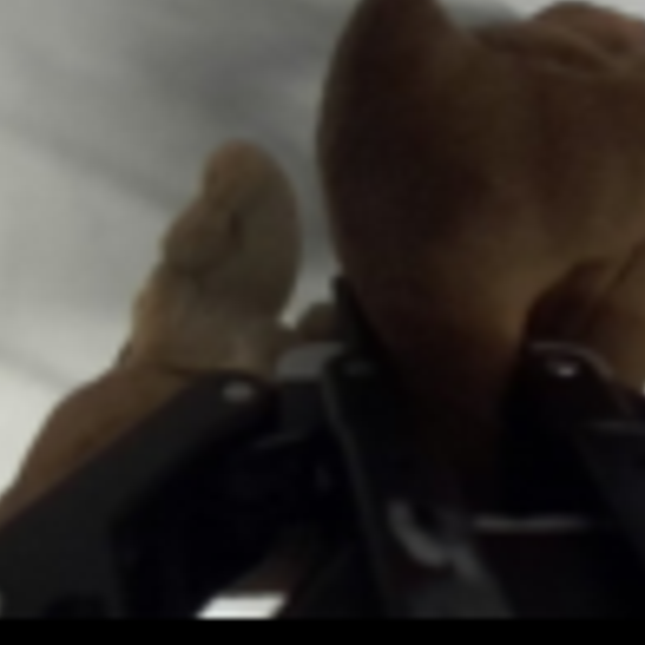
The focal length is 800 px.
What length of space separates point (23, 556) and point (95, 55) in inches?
7.79

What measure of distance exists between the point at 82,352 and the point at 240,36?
0.404ft

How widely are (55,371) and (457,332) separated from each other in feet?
0.64

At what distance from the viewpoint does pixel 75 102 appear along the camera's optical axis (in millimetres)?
249

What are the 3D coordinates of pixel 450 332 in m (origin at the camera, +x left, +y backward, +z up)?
(-0.020, -0.126, -0.001)

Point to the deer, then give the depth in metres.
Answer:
(496, 194), 0.125 metres

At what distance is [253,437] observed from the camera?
11.0cm

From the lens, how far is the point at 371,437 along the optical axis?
0.326ft

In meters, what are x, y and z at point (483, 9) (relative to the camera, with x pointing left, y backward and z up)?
(-0.052, -0.247, 0.100)

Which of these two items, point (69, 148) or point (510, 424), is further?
point (69, 148)

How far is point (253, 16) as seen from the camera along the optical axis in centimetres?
24.2

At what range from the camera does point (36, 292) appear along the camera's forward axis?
0.27 metres

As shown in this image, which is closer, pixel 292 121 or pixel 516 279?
pixel 516 279

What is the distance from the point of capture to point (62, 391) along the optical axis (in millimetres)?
286

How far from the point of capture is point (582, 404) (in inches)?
4.43

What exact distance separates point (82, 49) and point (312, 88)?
0.247 ft

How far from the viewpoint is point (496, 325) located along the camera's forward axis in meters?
0.13
